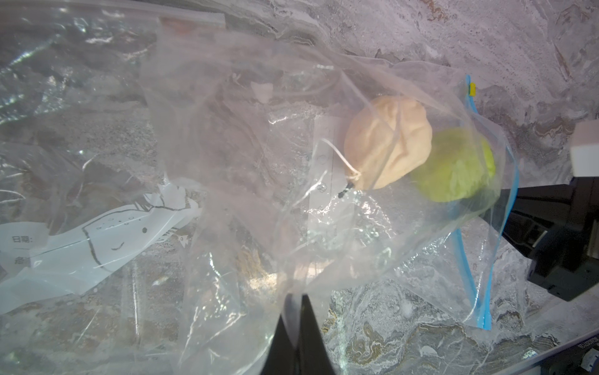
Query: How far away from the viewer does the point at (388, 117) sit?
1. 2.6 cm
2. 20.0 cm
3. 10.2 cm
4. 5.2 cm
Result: 2
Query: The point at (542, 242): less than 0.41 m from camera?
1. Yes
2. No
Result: 1
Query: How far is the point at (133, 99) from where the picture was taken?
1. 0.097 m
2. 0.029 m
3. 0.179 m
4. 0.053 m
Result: 3
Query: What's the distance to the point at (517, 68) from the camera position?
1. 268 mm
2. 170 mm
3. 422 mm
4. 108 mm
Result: 1
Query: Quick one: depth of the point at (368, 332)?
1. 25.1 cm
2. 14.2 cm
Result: 1
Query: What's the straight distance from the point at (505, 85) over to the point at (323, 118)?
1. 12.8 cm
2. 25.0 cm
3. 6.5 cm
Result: 2
